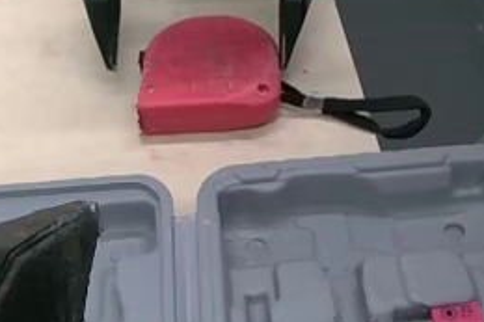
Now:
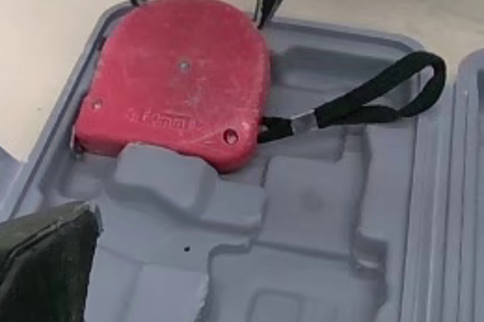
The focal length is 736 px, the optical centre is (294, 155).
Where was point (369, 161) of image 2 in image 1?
[123, 319]
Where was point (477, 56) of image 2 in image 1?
[213, 180]
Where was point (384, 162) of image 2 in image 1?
[136, 318]
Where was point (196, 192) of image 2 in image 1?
out of view
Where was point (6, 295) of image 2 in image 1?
on the gripper
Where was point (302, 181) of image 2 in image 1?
out of view
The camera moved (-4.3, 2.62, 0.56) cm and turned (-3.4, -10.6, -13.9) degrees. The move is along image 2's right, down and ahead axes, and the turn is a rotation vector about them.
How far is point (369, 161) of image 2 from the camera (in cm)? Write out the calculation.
In image 1: (123, 319)
Lens distortion: small
Without the rotation = (123, 319) rotated by (3.4, 10.6, 13.9) degrees = (234, 242)
Shift in x = 234 - 369 = -135 px
Pixels from centre = 234 - 294 = -60 px
Depth = (focal length * move right - pixels from centre * move ahead) / shift = (736 * (-4.3) - (-60) * 0.56) / (-135) = (-3164.8 - (-33.6)) / (-135) = -3131.2 / (-135) = 23.2 cm
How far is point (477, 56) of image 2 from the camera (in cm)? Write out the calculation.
In image 1: (213, 180)
Lens distortion: small
Without the rotation = (213, 180) rotated by (3.4, 10.6, 13.9) degrees = (350, 133)
Shift in x = 350 - 477 = -127 px
Pixels from centre = 350 - 294 = 56 px
Depth = (focal length * move right - pixels from centre * move ahead) / shift = (736 * (-4.3) - 56 * 0.56) / (-127) = (-3164.8 - 31.36) / (-127) = -3196.16 / (-127) = 25.2 cm
